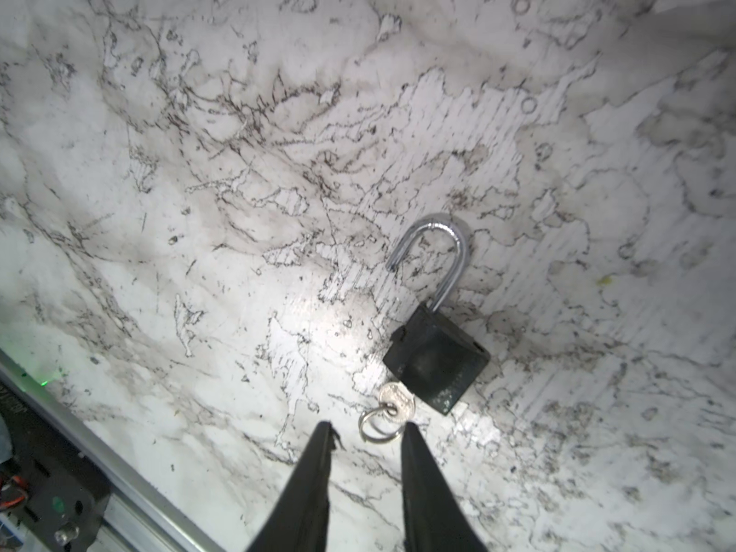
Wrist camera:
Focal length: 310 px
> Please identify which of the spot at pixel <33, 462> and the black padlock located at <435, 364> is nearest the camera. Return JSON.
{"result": "black padlock located at <435, 364>"}
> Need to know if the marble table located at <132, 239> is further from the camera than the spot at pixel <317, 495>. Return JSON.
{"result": true}
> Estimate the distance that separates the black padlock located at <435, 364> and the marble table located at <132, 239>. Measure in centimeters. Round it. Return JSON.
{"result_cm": 17}
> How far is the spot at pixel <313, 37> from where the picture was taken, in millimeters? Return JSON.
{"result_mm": 122}
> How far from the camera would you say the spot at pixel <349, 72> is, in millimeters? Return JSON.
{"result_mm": 121}
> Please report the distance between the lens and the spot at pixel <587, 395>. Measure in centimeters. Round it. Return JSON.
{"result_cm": 12}
